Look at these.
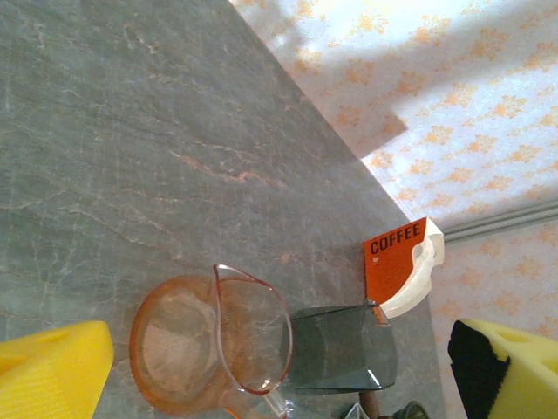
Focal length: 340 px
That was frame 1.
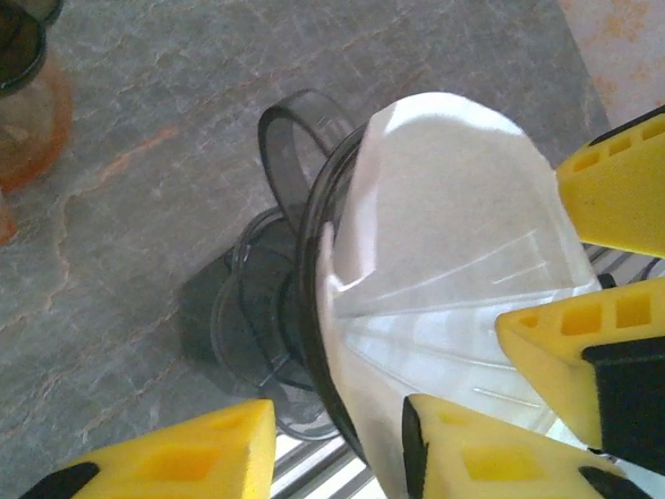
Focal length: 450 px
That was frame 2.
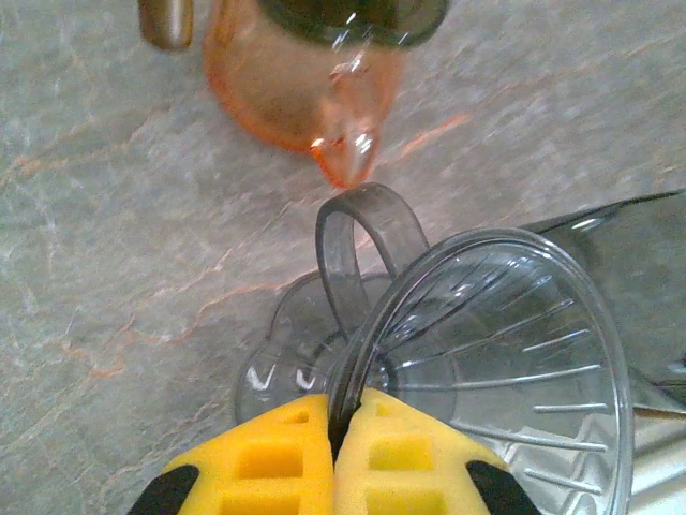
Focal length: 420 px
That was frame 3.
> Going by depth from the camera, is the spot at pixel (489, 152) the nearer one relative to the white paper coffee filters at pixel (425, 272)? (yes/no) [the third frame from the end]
no
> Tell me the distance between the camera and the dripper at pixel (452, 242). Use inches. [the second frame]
6
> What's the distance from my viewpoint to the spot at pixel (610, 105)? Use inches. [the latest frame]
12
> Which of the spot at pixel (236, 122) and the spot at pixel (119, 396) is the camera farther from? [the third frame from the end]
spot at pixel (236, 122)
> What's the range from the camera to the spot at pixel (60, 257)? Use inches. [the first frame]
9
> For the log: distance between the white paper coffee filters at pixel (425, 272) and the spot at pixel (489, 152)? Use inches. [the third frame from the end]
14
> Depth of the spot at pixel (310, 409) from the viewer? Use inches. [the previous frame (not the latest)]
6
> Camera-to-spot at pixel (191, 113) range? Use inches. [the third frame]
9
